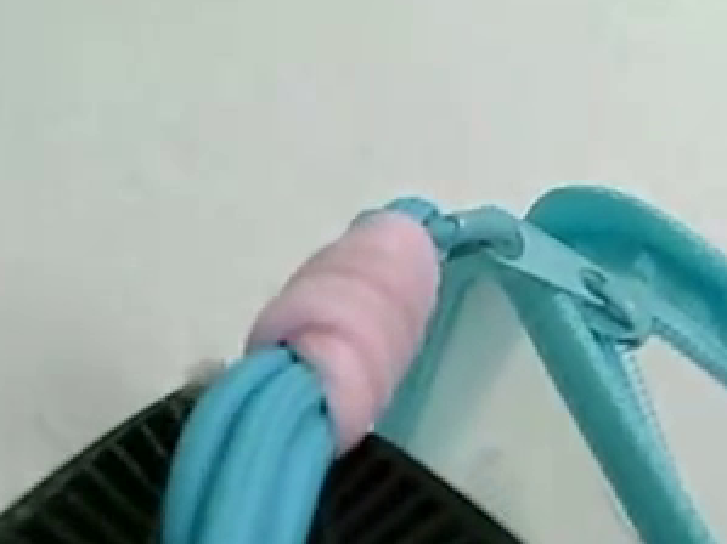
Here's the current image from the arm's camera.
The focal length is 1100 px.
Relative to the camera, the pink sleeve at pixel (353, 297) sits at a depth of 124 mm.
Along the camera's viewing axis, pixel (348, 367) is 115 mm out.
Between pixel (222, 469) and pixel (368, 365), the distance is 21 mm.
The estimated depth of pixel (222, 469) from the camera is 106 mm.
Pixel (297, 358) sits 117 mm from the camera.
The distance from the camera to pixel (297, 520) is 105 mm.
